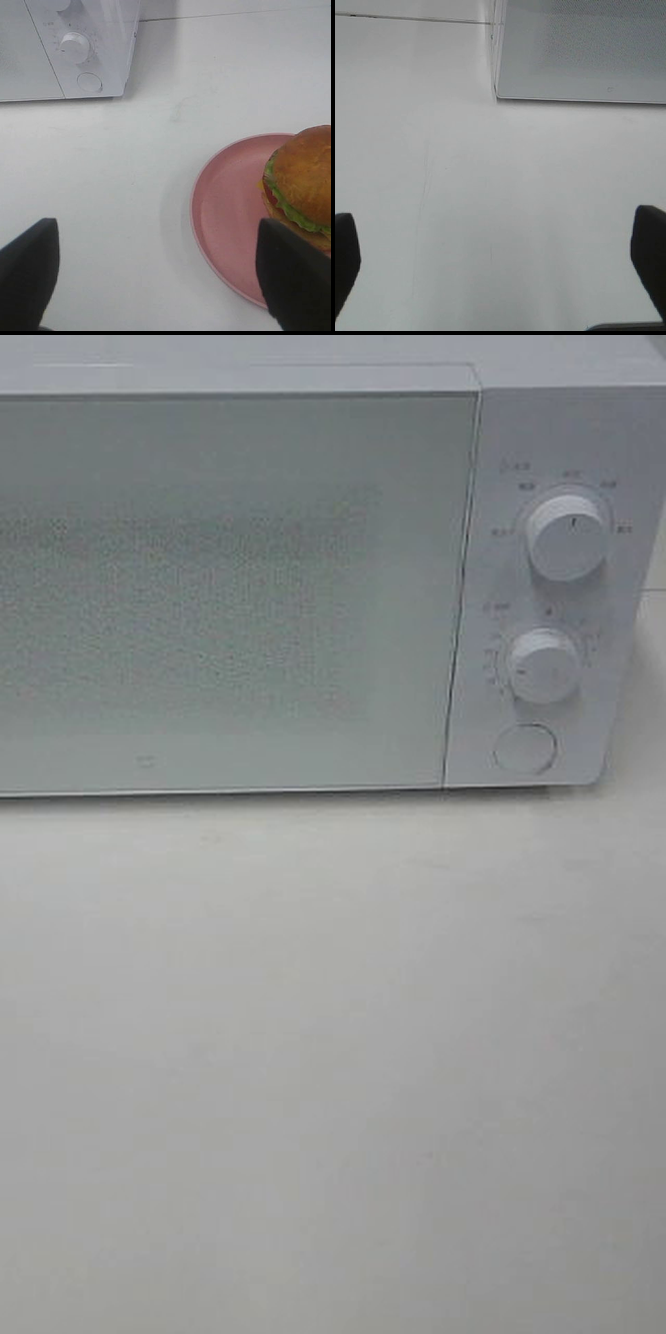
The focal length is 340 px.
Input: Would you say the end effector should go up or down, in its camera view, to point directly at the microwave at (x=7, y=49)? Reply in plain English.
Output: Go up to aim at the microwave at (x=7, y=49).
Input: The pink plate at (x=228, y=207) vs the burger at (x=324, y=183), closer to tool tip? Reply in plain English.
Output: The burger is nearest.
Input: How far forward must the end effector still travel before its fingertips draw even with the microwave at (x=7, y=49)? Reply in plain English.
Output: 398mm more.
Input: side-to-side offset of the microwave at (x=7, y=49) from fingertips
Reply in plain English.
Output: Something like 199mm left.
